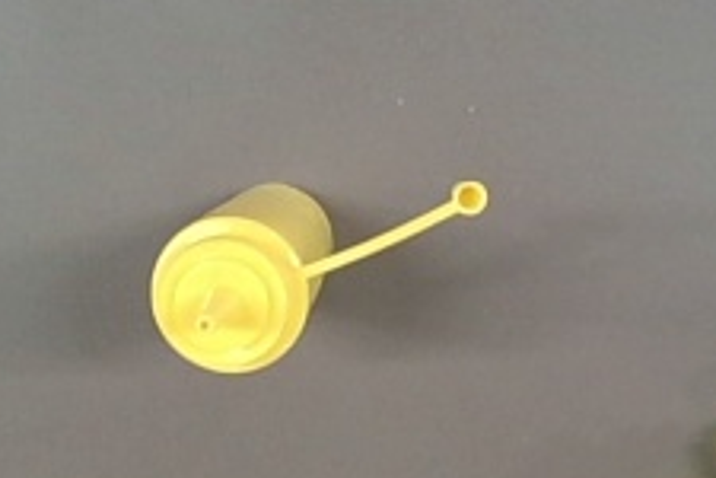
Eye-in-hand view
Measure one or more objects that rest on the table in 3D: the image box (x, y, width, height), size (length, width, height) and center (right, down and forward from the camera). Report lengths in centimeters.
- yellow squeeze bottle: [153, 182, 334, 191]; [10.2, 4.4, 14.9]; [-1.0, -0.5, 43.0] cm

